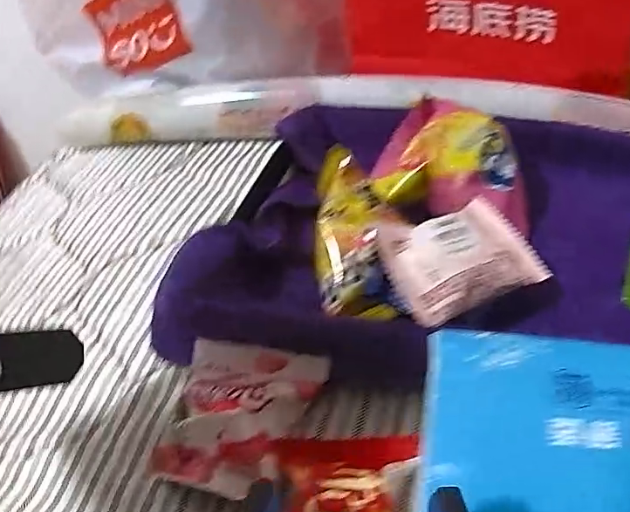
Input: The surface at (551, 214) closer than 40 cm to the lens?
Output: Yep
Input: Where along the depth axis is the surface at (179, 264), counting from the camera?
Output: 25.8 cm
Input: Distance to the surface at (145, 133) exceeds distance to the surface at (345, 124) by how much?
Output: 6.4 cm
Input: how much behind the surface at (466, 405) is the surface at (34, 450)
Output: 7.7 cm
